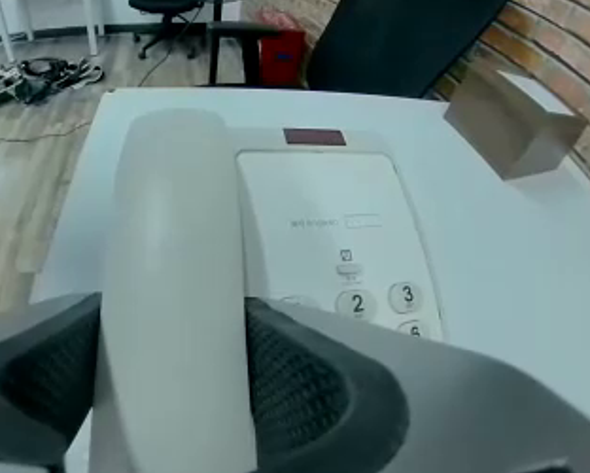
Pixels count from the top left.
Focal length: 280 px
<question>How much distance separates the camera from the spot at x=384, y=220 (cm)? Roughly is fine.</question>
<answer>Approx. 18 cm.</answer>
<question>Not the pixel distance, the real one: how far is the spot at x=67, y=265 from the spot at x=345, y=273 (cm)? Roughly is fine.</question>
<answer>Approx. 17 cm.</answer>
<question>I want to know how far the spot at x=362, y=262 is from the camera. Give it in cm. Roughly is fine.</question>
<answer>Approx. 16 cm.</answer>
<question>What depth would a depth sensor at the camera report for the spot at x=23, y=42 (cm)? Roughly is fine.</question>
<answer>Approx. 140 cm.</answer>
